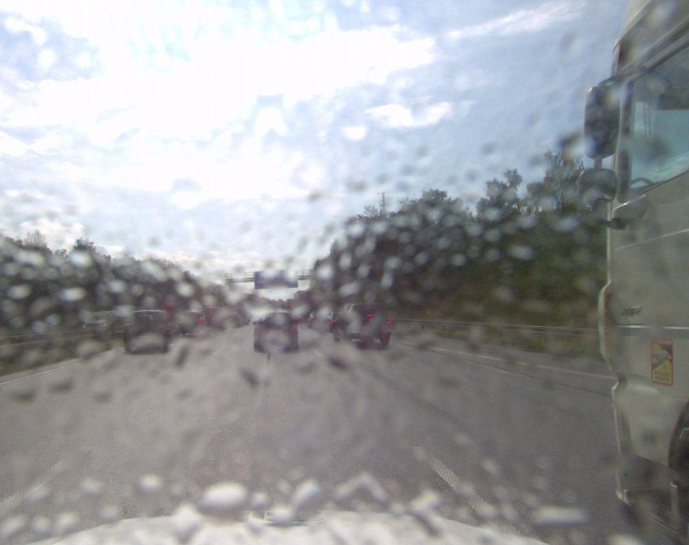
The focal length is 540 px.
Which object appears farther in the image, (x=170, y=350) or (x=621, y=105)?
(x=170, y=350)

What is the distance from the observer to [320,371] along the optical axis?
1302 centimetres

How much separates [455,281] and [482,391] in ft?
142

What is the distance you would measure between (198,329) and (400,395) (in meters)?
24.6

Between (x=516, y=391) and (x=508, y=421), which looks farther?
(x=516, y=391)

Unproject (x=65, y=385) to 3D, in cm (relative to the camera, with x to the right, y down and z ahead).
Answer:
(-599, 239, 1069)

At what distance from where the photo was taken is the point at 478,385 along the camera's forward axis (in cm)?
1083

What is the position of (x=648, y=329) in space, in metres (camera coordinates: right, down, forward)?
(1.71, 0.33, 3.33)

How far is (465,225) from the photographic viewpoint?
5699cm

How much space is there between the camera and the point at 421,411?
26.4ft

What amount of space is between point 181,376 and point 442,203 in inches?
1822

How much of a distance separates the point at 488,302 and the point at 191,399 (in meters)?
37.7

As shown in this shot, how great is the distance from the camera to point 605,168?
125 inches

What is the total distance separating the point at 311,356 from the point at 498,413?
33.1 feet

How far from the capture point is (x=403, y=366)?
14.4 m

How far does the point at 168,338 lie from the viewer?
1997 cm

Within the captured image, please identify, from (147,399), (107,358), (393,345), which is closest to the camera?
(147,399)

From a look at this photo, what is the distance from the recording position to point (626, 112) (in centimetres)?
319

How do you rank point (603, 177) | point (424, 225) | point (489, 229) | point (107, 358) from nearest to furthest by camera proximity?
1. point (603, 177)
2. point (107, 358)
3. point (424, 225)
4. point (489, 229)

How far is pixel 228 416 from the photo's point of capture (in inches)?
297

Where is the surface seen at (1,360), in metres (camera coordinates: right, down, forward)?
(-9.88, 2.48, 14.15)

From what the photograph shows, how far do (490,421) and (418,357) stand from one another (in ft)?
31.2

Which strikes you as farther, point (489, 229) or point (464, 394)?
point (489, 229)
